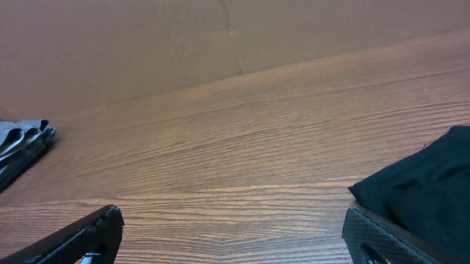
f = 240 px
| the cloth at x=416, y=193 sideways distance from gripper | Right 18.3cm. |
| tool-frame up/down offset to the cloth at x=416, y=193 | Down 8.4cm. |
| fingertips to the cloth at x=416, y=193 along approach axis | 11.9cm. |
